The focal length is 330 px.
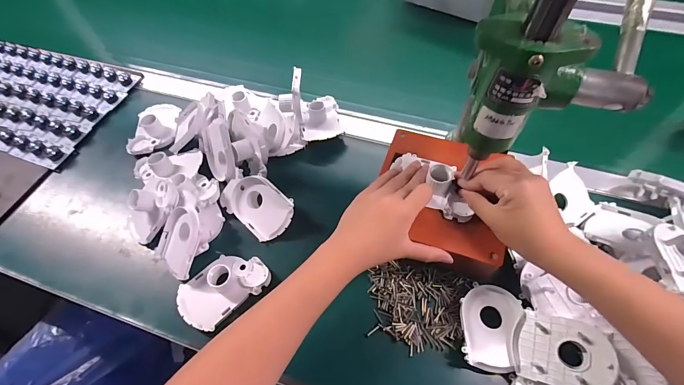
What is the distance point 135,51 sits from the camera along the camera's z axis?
1303mm

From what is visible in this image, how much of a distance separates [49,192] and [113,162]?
0.094 metres

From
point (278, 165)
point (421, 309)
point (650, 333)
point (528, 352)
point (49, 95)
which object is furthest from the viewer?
point (49, 95)

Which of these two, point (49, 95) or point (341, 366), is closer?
point (341, 366)

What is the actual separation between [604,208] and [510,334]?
0.732 ft

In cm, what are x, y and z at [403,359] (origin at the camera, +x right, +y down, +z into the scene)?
(6.6, 18.0, 35.1)

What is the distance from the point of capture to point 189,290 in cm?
39.0

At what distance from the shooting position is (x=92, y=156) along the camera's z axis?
0.512 metres

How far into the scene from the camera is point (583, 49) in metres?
0.205

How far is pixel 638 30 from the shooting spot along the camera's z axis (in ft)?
0.796

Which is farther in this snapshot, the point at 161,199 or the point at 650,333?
the point at 161,199

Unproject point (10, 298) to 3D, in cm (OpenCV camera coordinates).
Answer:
(-99.1, 31.6, 97.7)

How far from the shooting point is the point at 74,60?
1.965 feet

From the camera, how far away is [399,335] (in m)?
0.359

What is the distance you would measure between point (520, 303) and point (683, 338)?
0.131 m

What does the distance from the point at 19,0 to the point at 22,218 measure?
3.460 feet

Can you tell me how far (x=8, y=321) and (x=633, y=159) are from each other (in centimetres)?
190.5

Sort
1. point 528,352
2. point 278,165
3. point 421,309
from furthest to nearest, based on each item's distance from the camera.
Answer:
1. point 278,165
2. point 421,309
3. point 528,352

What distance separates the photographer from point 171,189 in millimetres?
412

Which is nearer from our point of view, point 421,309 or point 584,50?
point 584,50

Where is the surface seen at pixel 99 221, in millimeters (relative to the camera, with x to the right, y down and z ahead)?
(-338, 40, 455)

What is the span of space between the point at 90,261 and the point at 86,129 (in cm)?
23.5

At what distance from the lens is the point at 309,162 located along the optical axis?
1.689ft
